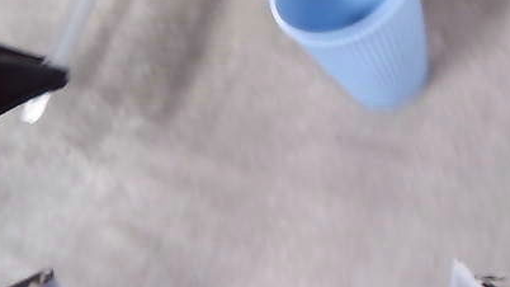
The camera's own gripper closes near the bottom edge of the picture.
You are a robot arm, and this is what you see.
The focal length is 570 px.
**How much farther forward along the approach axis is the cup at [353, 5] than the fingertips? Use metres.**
approximately 0.283m

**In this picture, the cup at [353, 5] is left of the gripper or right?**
right

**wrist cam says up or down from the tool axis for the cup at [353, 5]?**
up

